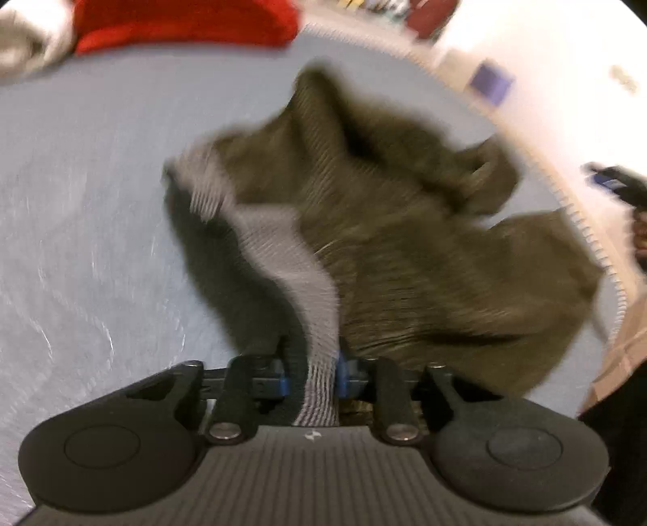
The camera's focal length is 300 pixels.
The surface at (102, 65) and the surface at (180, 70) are 20.1 centimetres apart.
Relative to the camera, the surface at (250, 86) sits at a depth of 46.3 centimetres.
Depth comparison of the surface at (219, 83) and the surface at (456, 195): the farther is the surface at (219, 83).
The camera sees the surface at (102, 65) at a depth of 40.2 centimetres.
